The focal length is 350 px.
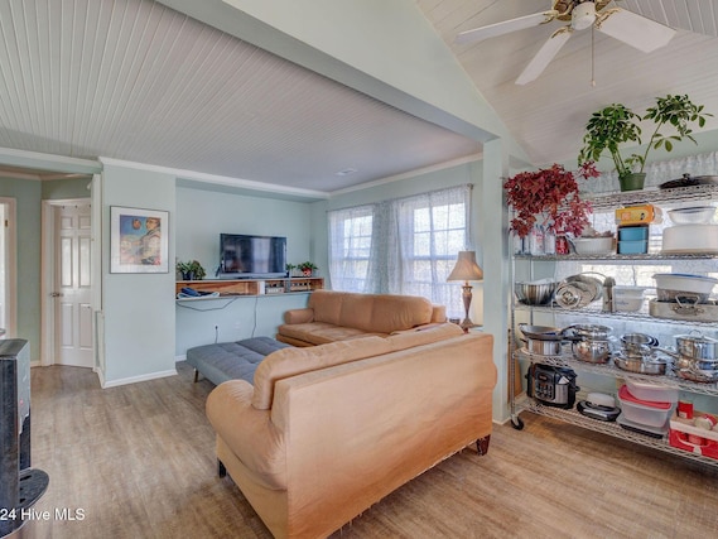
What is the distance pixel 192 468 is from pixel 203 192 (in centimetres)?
383

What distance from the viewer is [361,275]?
519cm

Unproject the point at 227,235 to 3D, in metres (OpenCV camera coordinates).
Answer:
(-1.82, -0.47, 4.97)

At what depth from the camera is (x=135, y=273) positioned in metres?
4.01

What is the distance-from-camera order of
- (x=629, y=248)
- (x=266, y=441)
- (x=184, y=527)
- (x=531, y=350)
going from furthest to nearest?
(x=531, y=350) > (x=629, y=248) > (x=184, y=527) > (x=266, y=441)

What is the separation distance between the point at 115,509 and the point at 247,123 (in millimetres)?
2727

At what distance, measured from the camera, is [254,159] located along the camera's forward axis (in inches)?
155

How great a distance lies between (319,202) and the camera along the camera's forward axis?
6011mm

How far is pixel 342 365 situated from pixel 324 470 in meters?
0.44

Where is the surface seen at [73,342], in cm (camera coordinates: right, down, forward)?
(-368, 95, 470)

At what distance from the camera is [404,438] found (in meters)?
1.82

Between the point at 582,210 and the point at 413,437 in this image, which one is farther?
the point at 582,210

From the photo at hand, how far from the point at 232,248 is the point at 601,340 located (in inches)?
174

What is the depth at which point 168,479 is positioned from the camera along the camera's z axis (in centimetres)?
216

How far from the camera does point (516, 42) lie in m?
2.18

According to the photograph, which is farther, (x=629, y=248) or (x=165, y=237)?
(x=165, y=237)

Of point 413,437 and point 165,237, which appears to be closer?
point 413,437

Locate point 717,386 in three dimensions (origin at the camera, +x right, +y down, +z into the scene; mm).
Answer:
(2076, 679, 1937)

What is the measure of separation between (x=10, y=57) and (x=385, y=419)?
288 centimetres

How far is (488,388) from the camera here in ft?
7.72

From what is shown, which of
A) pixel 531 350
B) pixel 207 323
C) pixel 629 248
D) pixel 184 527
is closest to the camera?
pixel 184 527

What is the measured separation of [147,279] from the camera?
13.4ft

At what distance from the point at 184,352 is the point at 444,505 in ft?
13.6
